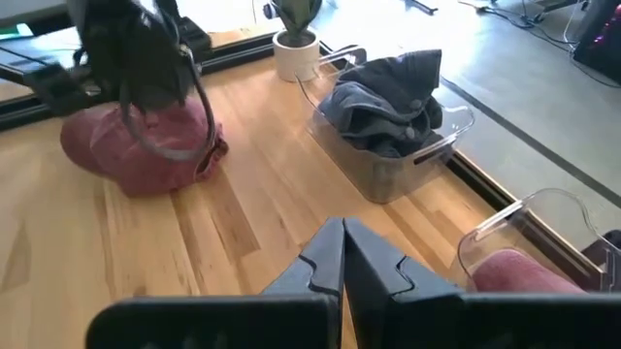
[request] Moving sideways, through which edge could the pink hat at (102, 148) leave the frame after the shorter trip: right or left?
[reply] left
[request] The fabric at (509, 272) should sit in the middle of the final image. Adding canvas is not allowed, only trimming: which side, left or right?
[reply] left
